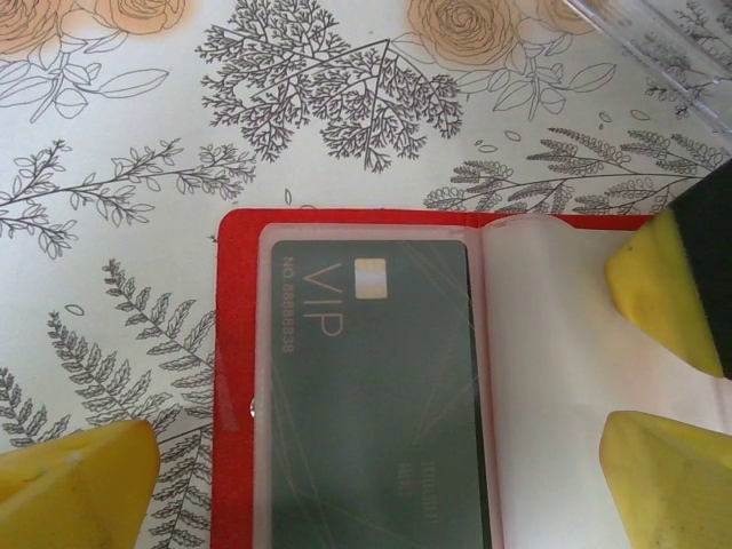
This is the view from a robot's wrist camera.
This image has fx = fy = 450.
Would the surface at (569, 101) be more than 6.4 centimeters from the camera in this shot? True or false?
True
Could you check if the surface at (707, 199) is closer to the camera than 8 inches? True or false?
True
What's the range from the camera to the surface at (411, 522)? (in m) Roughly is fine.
About 0.11 meters
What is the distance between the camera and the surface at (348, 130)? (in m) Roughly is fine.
About 0.14 meters
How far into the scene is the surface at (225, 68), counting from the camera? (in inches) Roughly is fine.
About 5 inches
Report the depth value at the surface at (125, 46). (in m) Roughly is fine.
About 0.14 meters
